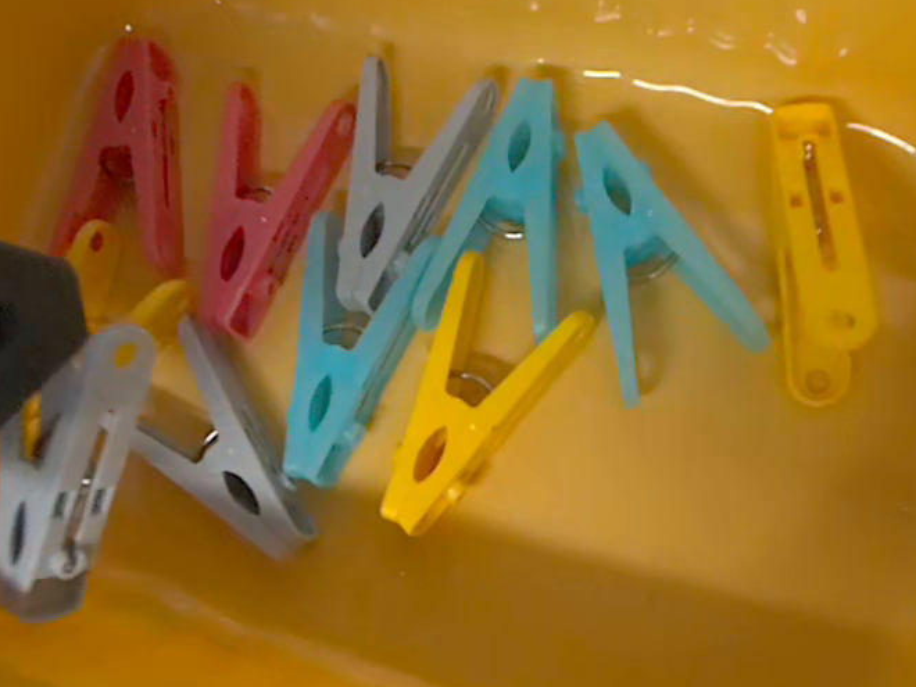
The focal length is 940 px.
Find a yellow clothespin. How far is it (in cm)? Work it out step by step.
Pixel: (827, 300)
Endpoints: (809, 103), (836, 402)
Apparent size = √((836 - 809)² + (402 - 103)²) = 300 px
Actual size ≈ 5.8 cm
Depth = focal length × actual size / apparent size = 940 × 5.8 / 300 = 18.2 cm
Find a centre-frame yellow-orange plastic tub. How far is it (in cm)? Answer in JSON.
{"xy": [772, 647], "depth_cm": 18.6}
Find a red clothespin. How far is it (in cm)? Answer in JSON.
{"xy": [263, 218], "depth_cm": 21.3}
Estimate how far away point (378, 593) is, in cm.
20.4
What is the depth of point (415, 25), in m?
0.220
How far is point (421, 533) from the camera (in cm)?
19.9
